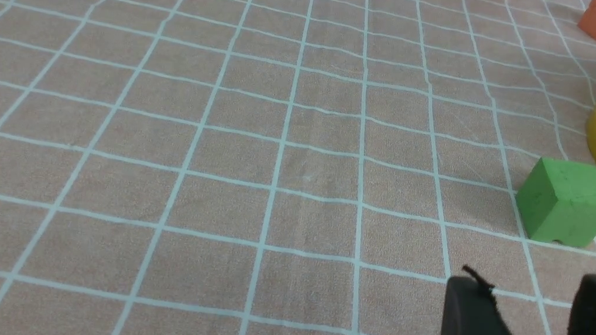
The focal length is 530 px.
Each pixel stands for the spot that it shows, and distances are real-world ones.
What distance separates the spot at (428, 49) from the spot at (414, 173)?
160 millimetres
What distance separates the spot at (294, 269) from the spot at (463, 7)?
362 millimetres
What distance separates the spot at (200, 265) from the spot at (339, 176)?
102 millimetres
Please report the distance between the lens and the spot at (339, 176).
315 millimetres
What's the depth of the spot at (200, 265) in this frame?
255 millimetres
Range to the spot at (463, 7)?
511 millimetres
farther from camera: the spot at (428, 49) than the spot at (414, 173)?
Yes
